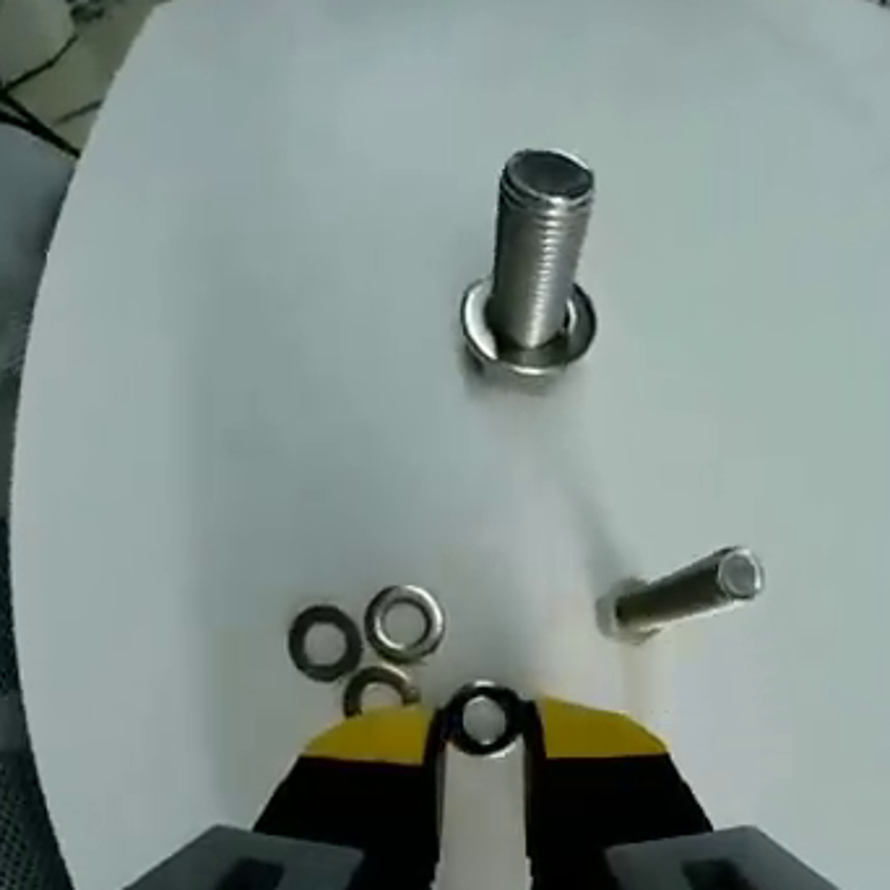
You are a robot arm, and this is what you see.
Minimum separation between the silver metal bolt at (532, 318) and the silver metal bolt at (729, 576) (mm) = 55
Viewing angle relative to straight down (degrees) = 23
